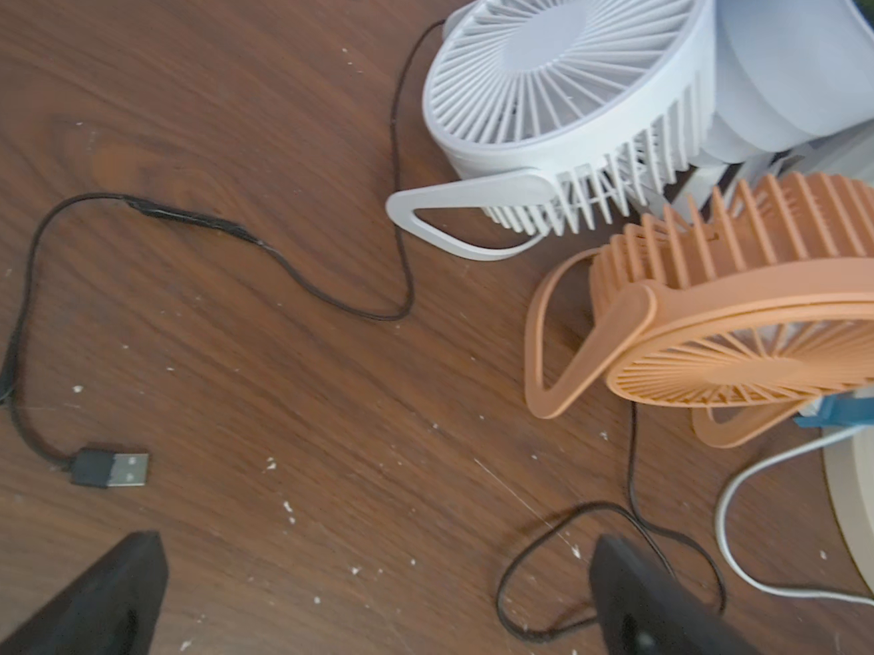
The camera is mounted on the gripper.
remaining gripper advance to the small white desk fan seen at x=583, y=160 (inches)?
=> ~5.5 in
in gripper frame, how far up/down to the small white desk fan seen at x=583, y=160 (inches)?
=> 1.7 in up
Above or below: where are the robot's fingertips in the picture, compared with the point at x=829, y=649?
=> above
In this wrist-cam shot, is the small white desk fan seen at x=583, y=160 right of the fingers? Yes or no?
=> yes
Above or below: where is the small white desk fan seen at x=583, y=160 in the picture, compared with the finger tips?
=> above
